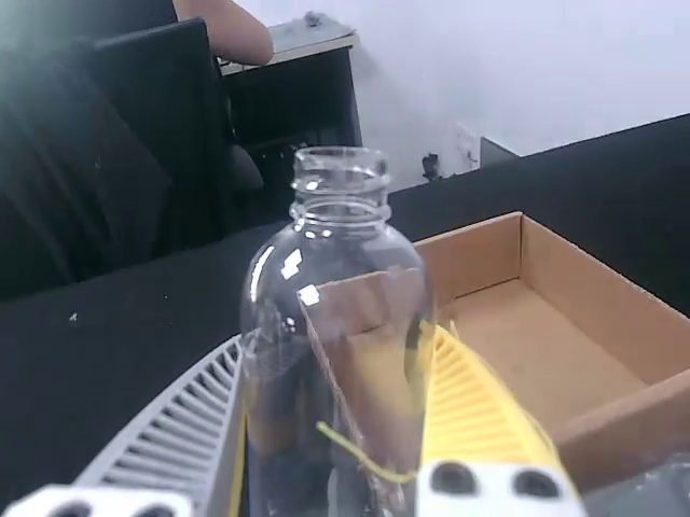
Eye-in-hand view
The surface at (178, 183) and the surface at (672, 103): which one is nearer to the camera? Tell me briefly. The closer one is the surface at (178, 183).
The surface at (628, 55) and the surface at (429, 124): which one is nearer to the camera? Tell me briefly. The closer one is the surface at (628, 55).
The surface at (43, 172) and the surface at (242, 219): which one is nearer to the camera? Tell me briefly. The closer one is the surface at (43, 172).
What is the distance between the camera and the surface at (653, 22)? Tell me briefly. About 73 centimetres.
